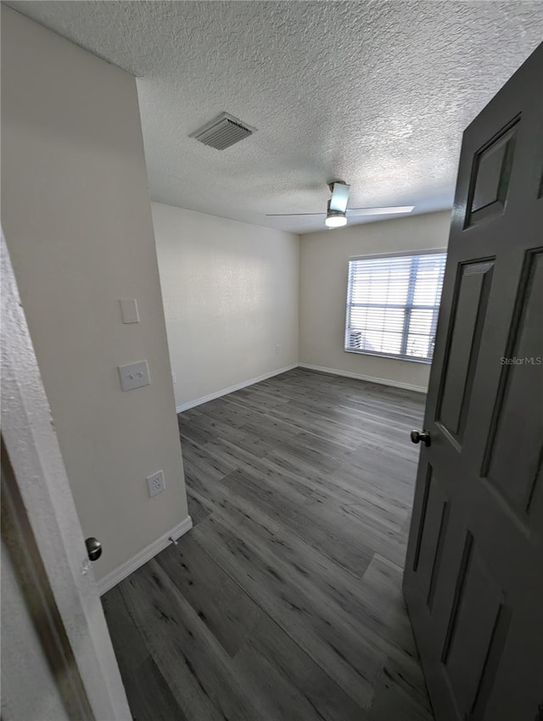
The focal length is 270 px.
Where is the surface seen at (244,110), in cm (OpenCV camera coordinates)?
(-14, -129, 137)

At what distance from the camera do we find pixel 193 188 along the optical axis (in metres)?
2.39

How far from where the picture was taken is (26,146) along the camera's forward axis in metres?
0.93

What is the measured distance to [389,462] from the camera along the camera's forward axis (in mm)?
2336

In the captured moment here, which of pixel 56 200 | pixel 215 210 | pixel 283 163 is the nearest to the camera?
pixel 56 200

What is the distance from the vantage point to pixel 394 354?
4.01 m

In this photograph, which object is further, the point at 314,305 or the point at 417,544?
the point at 314,305

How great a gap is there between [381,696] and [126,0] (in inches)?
101

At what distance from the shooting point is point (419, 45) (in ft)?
3.34

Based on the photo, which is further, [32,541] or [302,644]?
[302,644]

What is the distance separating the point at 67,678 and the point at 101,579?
1.25 meters

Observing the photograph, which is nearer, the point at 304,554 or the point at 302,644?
the point at 302,644

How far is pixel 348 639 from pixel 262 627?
0.38 metres

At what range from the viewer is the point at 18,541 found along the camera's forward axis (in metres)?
0.36

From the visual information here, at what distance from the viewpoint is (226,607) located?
129cm

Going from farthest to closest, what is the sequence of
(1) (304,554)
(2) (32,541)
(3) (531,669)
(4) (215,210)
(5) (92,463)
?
(4) (215,210) > (1) (304,554) > (5) (92,463) > (3) (531,669) > (2) (32,541)

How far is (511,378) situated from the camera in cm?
61

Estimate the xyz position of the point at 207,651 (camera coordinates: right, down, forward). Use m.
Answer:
(-0.27, 1.24, 1.14)

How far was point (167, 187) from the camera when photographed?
7.78 ft

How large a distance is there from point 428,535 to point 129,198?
192 cm

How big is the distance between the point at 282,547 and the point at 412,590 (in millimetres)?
692

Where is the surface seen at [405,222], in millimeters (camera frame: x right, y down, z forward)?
(1788, -1845, 3559)

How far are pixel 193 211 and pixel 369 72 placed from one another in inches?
94.2
